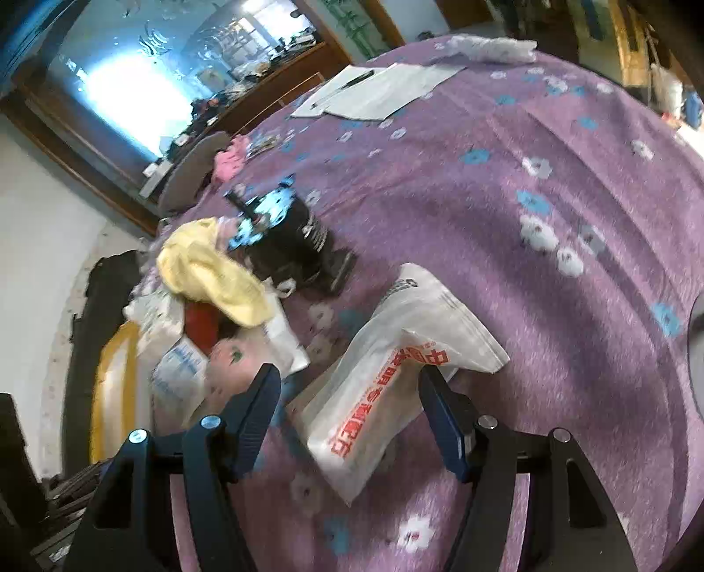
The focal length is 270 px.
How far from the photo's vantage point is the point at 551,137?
13.7 centimetres

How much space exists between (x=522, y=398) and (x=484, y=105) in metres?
0.26

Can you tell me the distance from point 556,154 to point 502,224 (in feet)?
0.28

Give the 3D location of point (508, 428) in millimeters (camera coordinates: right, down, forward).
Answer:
(49, 41, 66)

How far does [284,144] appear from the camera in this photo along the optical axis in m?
0.37

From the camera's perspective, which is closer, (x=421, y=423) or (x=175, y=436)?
(x=175, y=436)

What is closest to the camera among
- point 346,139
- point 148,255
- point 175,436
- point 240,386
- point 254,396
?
point 175,436

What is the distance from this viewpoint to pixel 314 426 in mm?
111

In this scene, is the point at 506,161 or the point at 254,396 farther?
the point at 506,161

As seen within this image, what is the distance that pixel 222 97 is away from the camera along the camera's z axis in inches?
33.53

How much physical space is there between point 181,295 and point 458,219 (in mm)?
210

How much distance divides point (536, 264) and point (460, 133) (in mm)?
150

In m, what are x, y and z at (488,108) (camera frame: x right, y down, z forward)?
(0.135, -0.184, 0.189)

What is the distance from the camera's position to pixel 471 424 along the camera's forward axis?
0.07m

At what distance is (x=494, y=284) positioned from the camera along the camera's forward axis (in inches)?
4.91

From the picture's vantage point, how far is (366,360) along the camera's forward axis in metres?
0.11

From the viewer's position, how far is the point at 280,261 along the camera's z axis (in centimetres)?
18.6

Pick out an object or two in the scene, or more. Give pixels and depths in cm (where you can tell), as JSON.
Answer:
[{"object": "black bag", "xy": [106, 299]}, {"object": "pen", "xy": [360, 78], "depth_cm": 39.5}]
